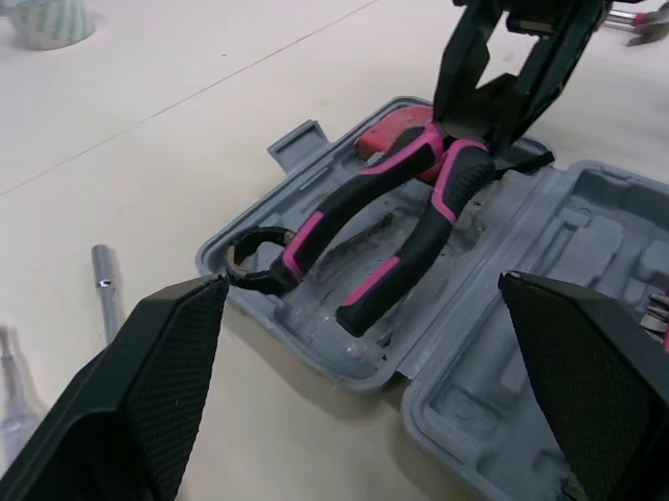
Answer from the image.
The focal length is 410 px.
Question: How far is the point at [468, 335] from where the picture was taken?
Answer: 7.1 in

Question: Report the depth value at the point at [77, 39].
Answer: 19.3 in

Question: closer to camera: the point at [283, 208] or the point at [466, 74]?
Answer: The point at [466, 74]

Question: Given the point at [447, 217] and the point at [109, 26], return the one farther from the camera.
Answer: The point at [109, 26]

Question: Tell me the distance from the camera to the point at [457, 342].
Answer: 6.9 in

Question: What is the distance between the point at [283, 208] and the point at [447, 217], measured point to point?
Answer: 4.5 in

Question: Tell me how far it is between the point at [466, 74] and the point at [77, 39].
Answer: 19.7 in

